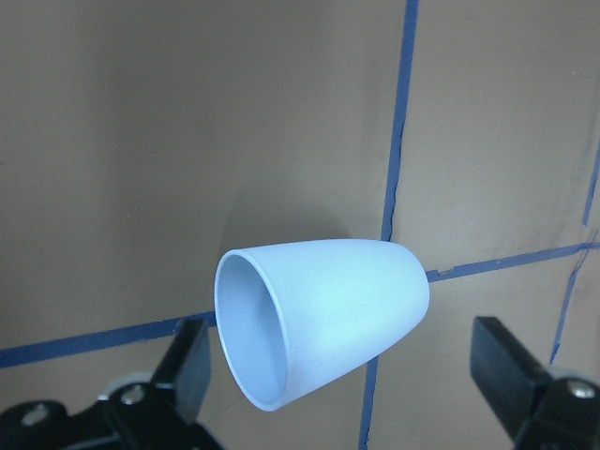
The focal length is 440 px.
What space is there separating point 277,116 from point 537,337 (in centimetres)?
35.6

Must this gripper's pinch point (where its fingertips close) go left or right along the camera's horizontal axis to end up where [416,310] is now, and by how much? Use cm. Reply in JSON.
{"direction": "right", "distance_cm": 4.9}

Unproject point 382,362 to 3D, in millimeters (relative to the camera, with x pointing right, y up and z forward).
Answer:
(57, -106, 336)

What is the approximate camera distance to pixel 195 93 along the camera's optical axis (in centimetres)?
22.2

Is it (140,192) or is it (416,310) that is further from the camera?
(416,310)

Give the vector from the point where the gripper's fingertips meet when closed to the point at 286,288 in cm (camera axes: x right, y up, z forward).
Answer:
(-2.1, 1.0, 3.6)

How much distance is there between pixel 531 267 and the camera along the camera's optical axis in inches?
15.73

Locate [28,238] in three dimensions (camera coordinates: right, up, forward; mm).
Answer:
(-129, -7, 202)

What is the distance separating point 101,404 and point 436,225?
27.2cm

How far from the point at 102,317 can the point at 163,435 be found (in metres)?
0.166

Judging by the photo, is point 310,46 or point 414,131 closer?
point 310,46

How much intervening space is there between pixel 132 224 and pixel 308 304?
0.326 feet

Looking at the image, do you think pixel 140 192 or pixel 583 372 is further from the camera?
pixel 583 372

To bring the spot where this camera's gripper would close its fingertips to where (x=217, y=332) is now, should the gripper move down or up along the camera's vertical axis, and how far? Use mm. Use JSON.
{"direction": "down", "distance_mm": 26}

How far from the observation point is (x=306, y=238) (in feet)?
0.902

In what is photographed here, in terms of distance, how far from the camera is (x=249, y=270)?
9.48 inches

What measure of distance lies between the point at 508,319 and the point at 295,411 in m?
0.220

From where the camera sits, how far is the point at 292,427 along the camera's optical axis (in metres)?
0.309

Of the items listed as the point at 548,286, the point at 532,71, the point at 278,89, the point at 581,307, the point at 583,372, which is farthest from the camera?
the point at 583,372

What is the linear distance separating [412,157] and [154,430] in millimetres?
253

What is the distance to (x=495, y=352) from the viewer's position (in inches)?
4.93

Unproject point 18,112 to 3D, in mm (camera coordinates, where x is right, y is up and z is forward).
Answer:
(-125, 48, 188)

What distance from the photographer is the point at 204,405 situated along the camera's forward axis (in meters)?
0.270

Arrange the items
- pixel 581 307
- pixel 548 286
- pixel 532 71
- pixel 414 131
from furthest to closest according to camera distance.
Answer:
pixel 581 307 → pixel 548 286 → pixel 532 71 → pixel 414 131

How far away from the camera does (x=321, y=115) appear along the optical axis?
25.9 centimetres

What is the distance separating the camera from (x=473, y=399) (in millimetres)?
409

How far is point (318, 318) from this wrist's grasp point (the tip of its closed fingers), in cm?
4.0
